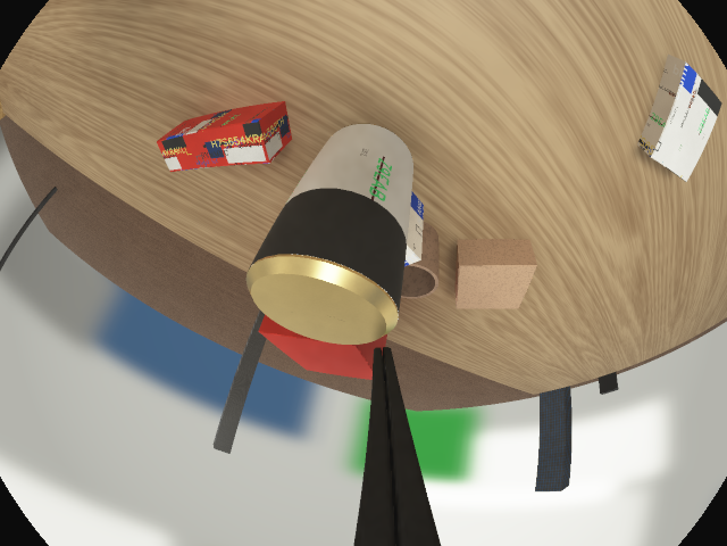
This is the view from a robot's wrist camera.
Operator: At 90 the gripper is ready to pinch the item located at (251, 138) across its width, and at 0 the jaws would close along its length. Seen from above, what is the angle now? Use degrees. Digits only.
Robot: 2
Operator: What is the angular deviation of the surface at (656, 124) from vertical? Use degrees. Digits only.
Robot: 0
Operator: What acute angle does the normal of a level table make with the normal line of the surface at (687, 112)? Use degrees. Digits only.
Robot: 0
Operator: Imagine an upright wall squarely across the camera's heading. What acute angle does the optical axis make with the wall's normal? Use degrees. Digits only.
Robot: 36
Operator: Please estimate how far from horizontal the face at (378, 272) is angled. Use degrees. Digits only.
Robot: 90
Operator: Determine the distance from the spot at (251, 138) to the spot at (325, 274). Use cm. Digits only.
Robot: 11
